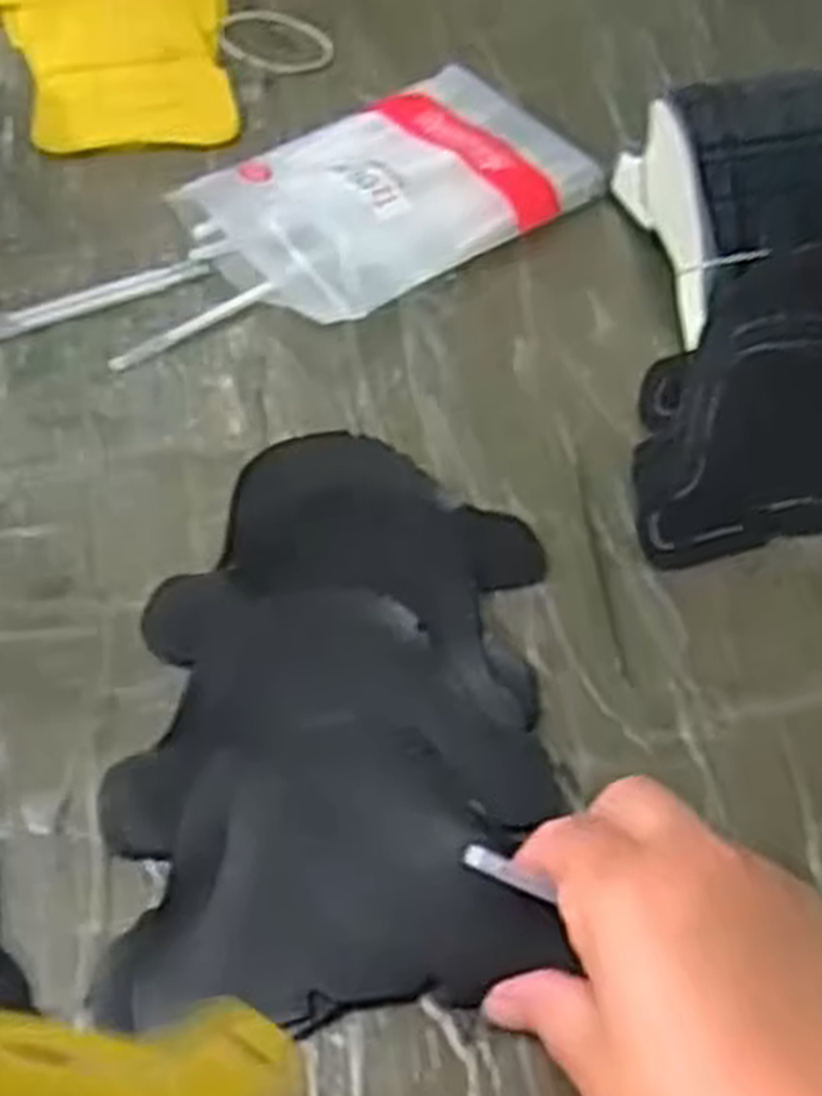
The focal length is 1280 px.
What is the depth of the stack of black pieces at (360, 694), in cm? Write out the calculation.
Edges: (308, 433), (308, 1034)
Actual size ≈ 20.0 cm
Size in the image = 1034 - 433 = 601 px
Distance = focal length · actual size / size in the image = 1280 · 20.0 / 601 = 42.6 cm
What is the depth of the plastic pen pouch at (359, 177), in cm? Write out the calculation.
Edges: (221, 274), (551, 128)
Actual size ≈ 16.5 cm
Size in the image = √((551 - 221)² + (274 - 128)²) = 361 px
Distance = focal length · actual size / size in the image = 1280 · 16.5 / 361 = 58.5 cm
